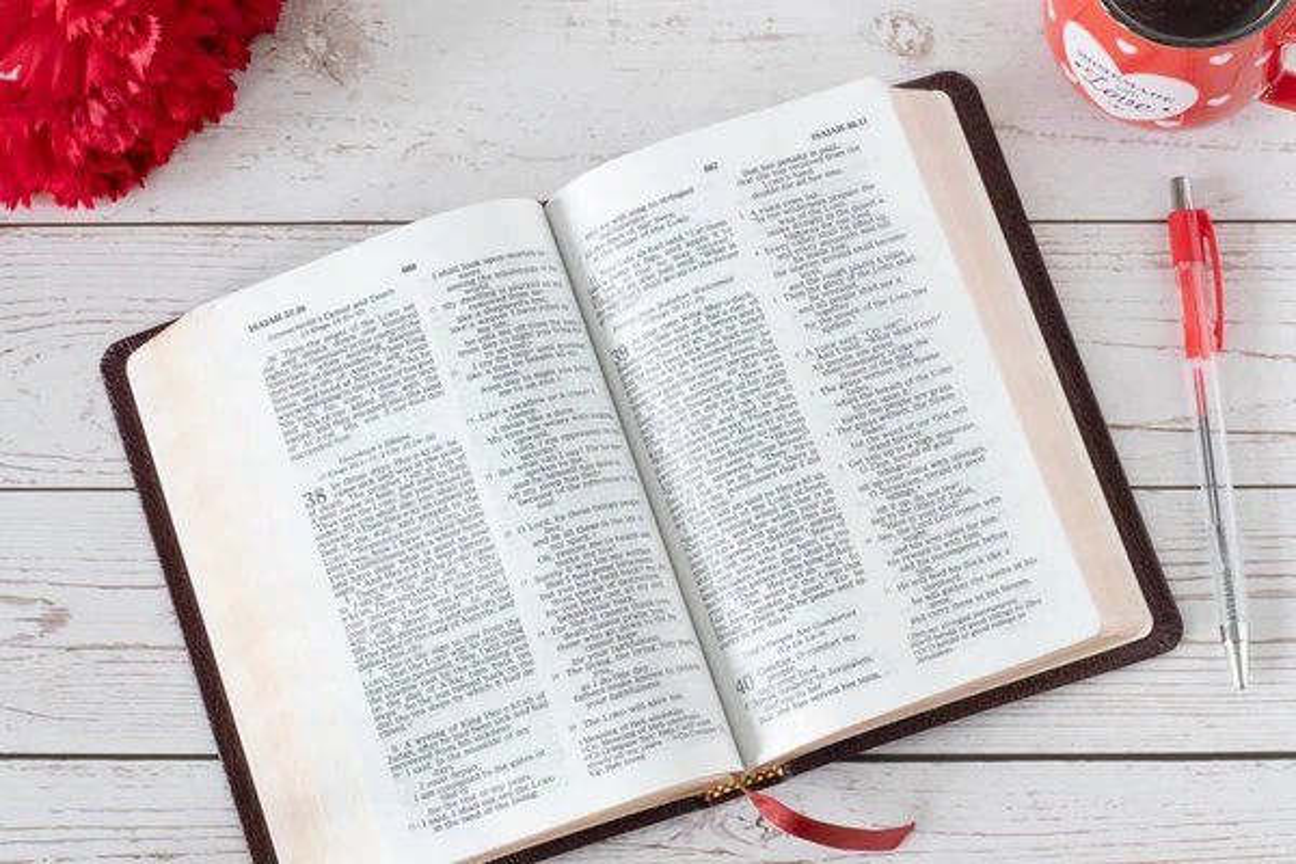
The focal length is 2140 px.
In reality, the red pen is 0.9 cm wide.
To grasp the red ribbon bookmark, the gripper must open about 0.6 cm.
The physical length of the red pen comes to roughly 14.8 cm.
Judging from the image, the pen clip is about 4.1 cm long.
